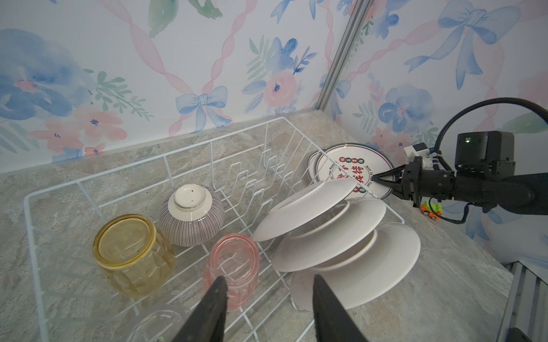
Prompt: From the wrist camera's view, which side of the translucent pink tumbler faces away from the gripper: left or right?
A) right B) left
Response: B

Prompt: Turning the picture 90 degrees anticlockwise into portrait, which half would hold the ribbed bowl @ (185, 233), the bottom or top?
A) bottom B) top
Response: A

